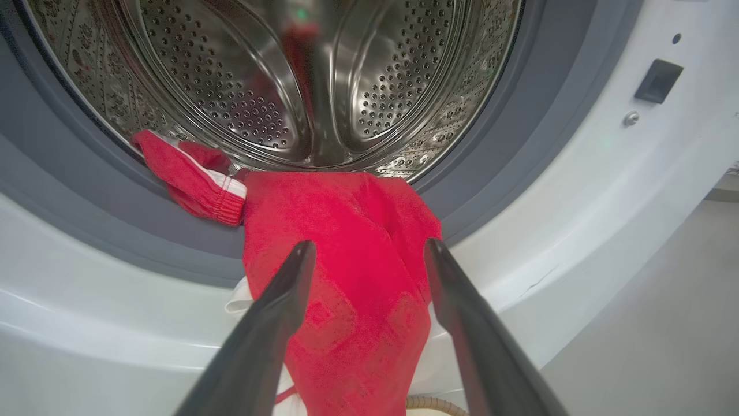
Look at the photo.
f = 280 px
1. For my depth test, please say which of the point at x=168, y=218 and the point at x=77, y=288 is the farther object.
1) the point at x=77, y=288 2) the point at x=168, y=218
2)
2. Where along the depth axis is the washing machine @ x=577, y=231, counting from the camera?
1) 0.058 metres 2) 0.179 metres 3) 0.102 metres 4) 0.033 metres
2)
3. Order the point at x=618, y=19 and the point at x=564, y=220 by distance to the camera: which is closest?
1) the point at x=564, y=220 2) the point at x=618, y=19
2)
